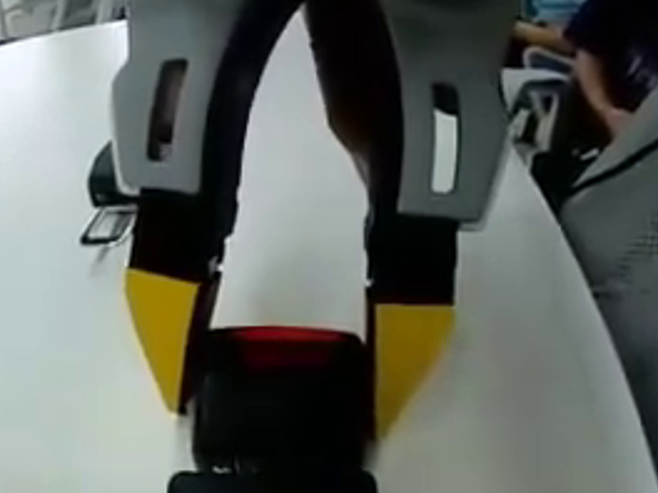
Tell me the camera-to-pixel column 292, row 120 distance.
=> 34.9 centimeters
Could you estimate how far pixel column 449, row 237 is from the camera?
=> 14.4 centimeters
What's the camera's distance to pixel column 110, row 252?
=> 22.6 centimeters
